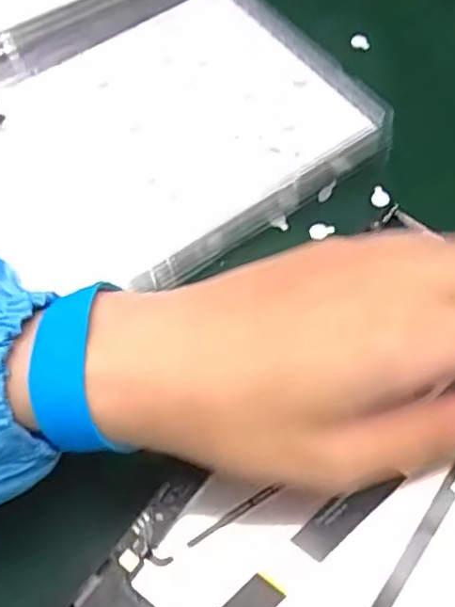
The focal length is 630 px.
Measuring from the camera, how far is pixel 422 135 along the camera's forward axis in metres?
0.485

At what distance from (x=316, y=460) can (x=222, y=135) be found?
0.198m

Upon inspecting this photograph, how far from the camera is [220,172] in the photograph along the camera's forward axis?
1.057 feet

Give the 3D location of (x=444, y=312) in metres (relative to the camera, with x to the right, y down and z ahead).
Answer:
(0.062, 0.003, 0.176)

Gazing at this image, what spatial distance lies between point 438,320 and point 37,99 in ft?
0.904

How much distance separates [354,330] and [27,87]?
270 mm

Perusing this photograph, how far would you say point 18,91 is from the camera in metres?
0.359

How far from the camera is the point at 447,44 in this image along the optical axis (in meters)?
0.440

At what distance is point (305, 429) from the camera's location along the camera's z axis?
0.181 meters

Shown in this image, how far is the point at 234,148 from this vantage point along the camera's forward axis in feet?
1.073

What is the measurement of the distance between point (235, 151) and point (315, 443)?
18.9 cm

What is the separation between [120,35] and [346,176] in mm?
163

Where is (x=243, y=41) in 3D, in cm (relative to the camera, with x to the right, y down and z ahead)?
(1.0, -14.9, 36.1)

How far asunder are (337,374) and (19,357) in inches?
4.01

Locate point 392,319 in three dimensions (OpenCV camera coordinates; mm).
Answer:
(47, 5, 177)

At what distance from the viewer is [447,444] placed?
193mm

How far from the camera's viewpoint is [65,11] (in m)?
0.379

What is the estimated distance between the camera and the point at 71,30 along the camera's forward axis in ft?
1.247
